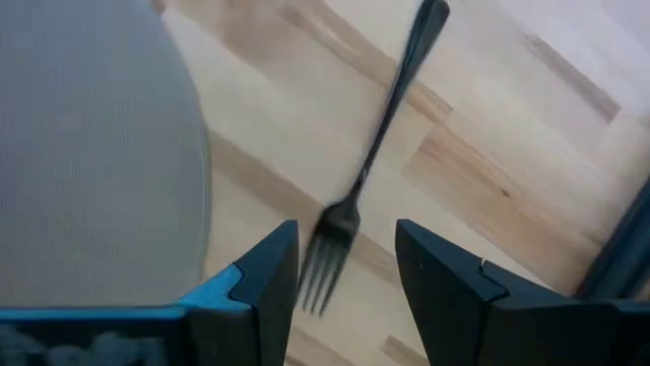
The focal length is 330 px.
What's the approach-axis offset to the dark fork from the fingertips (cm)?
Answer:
approximately 10.1 centimeters
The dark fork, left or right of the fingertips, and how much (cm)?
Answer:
0.1 centimeters to the left
